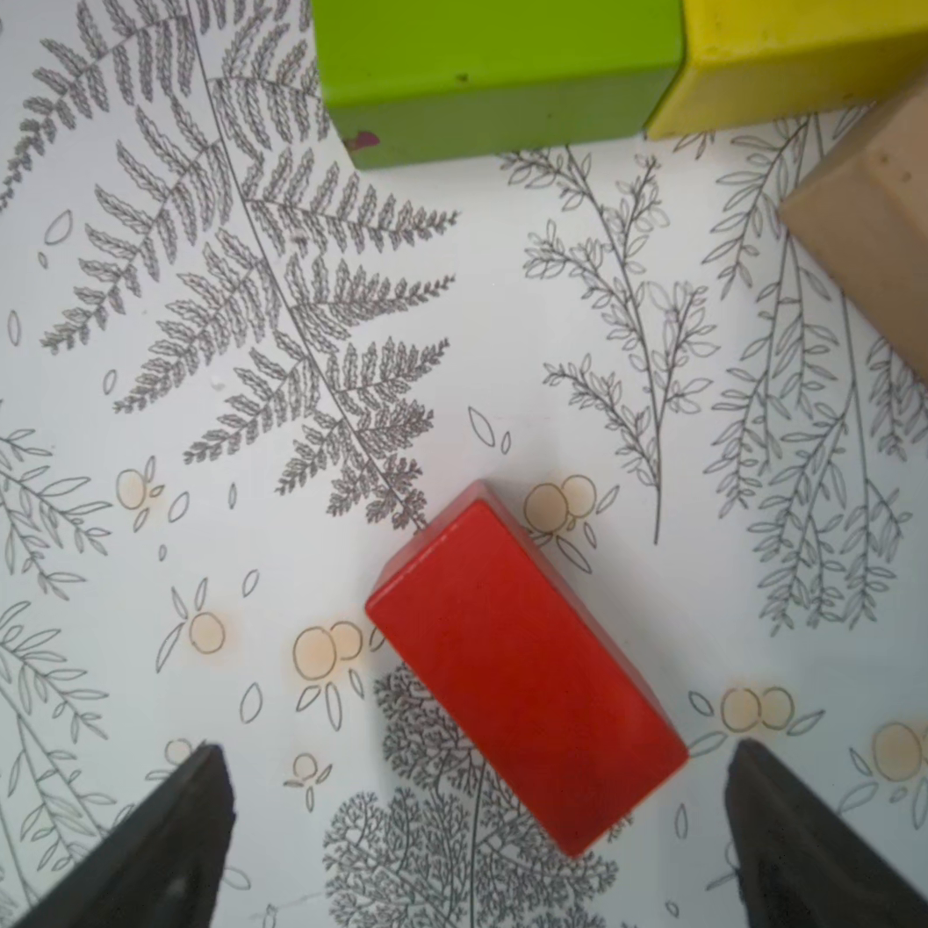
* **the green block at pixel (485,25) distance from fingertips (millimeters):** 115
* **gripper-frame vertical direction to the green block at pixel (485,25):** up
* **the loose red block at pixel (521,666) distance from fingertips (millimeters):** 19
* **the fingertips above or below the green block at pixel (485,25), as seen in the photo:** below
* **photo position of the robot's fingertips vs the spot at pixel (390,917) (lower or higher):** higher
